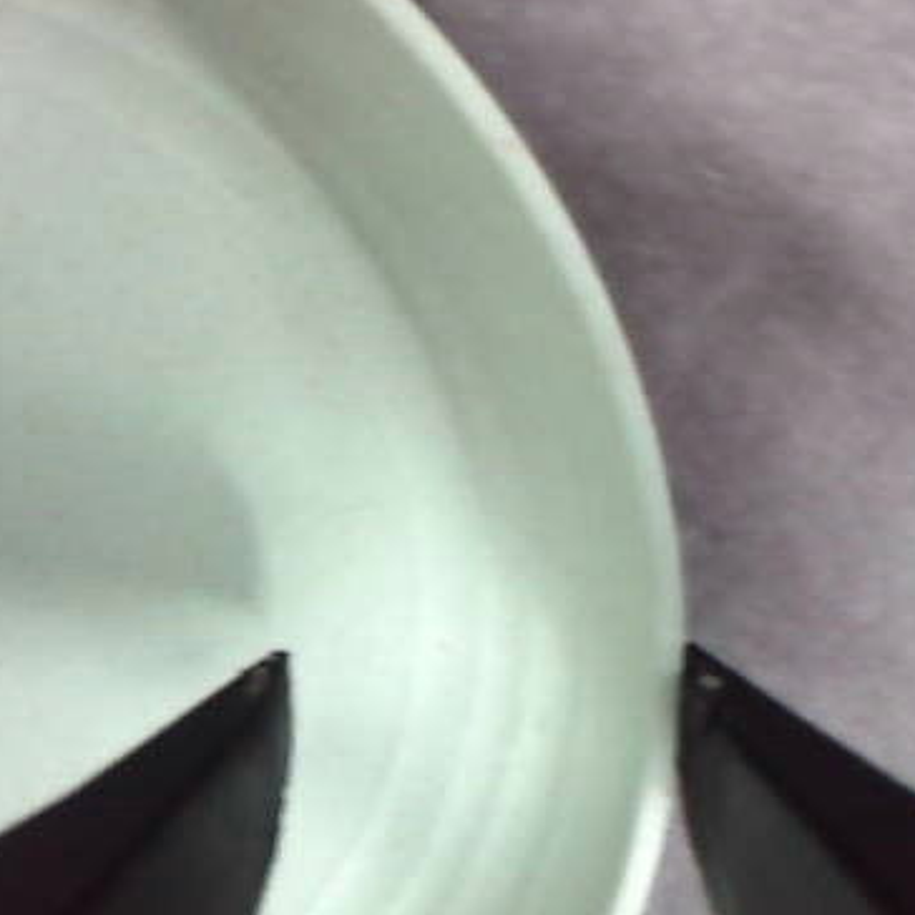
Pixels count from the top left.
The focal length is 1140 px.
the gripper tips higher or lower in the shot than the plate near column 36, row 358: Lower
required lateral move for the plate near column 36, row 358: Left
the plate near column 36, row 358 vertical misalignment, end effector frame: Up: 1.3 in
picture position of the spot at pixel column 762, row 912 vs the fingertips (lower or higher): Lower
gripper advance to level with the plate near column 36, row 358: 1.1 in
